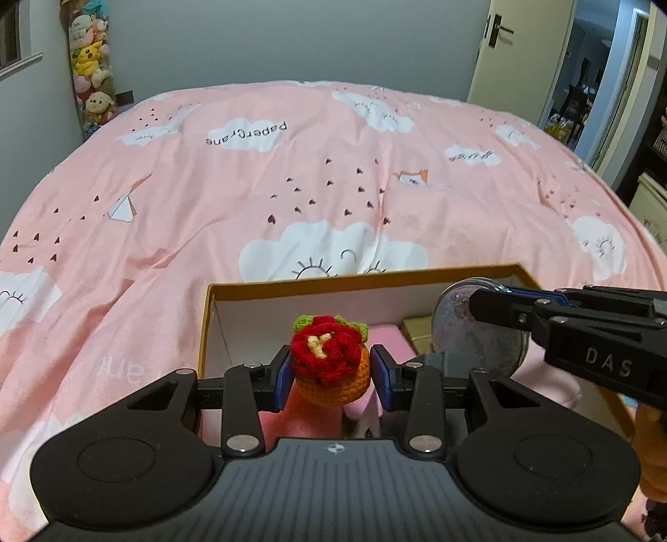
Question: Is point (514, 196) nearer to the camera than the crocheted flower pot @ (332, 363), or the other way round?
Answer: The crocheted flower pot @ (332, 363) is closer to the camera.

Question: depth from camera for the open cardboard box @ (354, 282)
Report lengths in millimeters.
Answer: That's 247 millimeters.

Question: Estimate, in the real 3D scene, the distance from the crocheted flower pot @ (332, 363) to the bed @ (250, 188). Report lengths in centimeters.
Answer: It's about 41.0 centimeters.

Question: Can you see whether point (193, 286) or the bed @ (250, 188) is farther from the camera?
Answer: I'd go with the bed @ (250, 188).

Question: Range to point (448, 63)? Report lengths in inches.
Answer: Close to 63.1 inches.

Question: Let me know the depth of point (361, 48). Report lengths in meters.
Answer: Depth: 1.510 meters.

